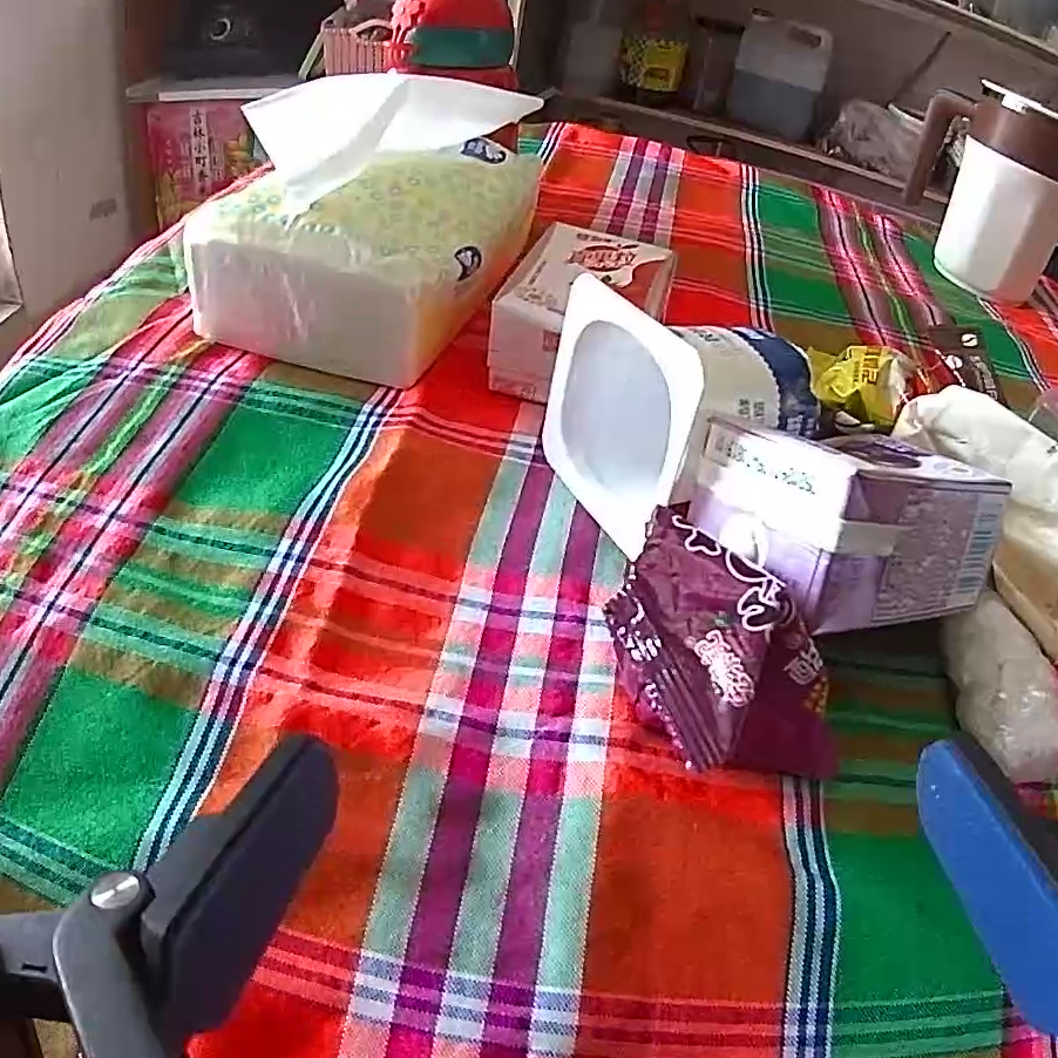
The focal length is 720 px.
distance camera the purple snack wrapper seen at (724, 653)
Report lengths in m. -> approximately 0.132 m
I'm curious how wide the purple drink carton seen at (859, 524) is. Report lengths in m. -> approximately 0.038 m
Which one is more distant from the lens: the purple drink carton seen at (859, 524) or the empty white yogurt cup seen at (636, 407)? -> the empty white yogurt cup
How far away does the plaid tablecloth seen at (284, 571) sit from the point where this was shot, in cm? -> approximately 17.2 cm
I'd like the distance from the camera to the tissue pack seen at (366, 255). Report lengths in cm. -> approximately 20.4 cm
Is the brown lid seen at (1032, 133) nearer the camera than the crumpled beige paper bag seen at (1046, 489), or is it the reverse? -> the crumpled beige paper bag
